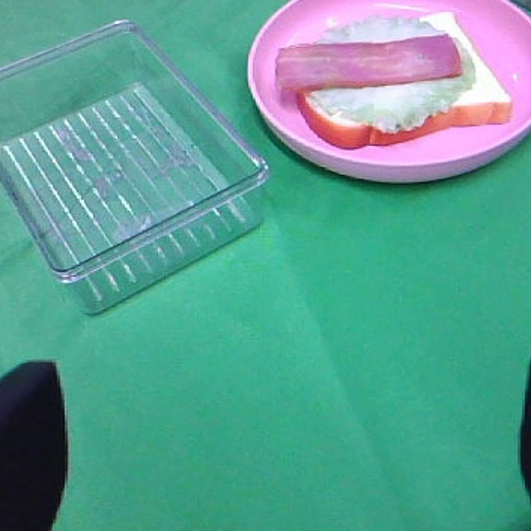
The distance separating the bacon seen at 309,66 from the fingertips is 41 cm.
